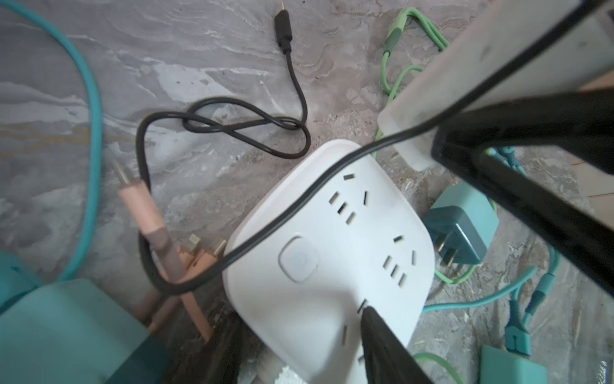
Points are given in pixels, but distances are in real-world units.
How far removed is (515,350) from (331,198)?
0.21 meters

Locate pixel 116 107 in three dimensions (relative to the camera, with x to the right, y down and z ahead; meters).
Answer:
(-0.085, -0.038, 0.099)

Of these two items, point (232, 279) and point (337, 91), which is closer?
point (232, 279)

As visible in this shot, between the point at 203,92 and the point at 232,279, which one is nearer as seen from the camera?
the point at 232,279

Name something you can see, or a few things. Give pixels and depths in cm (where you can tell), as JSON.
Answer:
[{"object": "white plug", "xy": [432, 99], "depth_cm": 7.6}, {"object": "black cable", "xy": [231, 127]}]

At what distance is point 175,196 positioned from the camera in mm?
103

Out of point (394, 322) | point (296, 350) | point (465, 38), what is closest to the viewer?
point (465, 38)

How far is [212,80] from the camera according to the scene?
0.12m

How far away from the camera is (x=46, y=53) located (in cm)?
9.2

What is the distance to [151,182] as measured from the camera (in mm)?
99

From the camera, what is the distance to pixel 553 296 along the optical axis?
0.24 metres

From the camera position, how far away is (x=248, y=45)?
0.435 feet

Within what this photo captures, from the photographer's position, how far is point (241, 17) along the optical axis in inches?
5.26

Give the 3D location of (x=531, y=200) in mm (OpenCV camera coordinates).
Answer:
(72, 1, 68)

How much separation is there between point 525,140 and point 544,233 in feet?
0.10

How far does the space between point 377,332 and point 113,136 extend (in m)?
0.13

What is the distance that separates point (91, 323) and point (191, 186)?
0.06m

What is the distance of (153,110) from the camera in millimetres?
105
